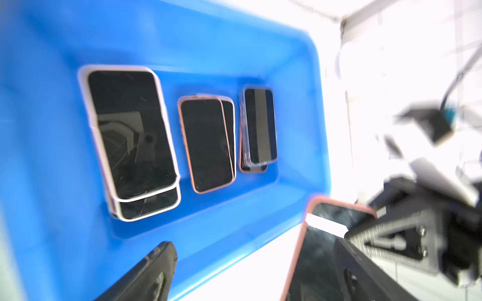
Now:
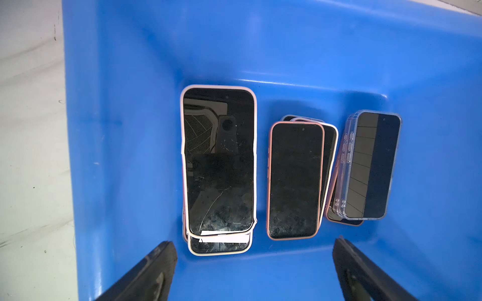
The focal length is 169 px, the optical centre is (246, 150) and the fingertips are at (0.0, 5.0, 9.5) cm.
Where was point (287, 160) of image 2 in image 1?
[198, 128]
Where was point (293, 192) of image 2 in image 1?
[208, 152]
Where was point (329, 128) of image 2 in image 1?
[225, 100]
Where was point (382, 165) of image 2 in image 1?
[267, 123]
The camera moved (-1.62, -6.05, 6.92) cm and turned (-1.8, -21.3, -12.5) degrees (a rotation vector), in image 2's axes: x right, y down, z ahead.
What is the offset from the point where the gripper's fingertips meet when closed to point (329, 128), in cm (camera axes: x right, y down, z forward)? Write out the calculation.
Same point in image 1: (225, 100)
Lens distortion: small, but non-square pixels can throw off triangulation
Depth by eye ≈ 22.5 cm
Right of the camera ≈ 10.9 cm
Down from the camera ≈ -2.8 cm
Offset = (right, down, depth) − fingertips = (10.9, -2.8, 22.5) − (0.0, 5.0, 9.5) = (10.9, -7.8, 13.0) cm
If I closed now, would that point be between the fingertips? no
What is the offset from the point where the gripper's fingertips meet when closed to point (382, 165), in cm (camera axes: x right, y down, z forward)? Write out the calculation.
Same point in image 1: (267, 123)
Lens distortion: small
With the camera's turn undone = (267, 123) rotated by (1.8, 21.3, 12.5) degrees = (344, 127)
Parallax in x = 344 − 382 = -38 px
Pixels from centre = 344 − 246 = 98 px
Depth = (focal length × move right − pixels from centre × move ahead) / parallax = (169 × (-1.62) − 98 × 6.92) / (-38) = (-273.78 − 678.16) / (-38) = -951.94 / (-38) = 25.1 cm
Right of the camera ≈ 20.1 cm
Down from the camera ≈ 2.1 cm
Offset = (right, down, depth) − fingertips = (20.1, 2.1, 25.1) − (0.0, 5.0, 9.5) = (20.1, -2.9, 15.6) cm
If I closed now, would that point be between the fingertips? no
